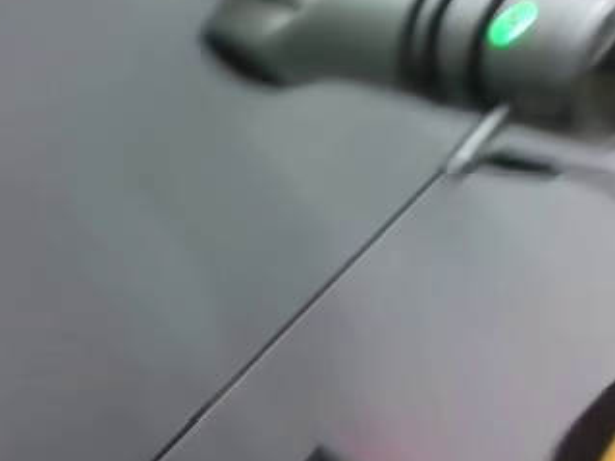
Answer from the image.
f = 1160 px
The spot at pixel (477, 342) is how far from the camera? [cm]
69.6 centimetres
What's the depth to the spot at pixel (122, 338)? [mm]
657 millimetres
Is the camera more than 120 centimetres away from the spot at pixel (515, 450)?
nope
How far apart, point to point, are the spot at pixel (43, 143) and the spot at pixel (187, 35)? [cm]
9.7 centimetres
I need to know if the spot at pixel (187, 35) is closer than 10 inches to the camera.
nope
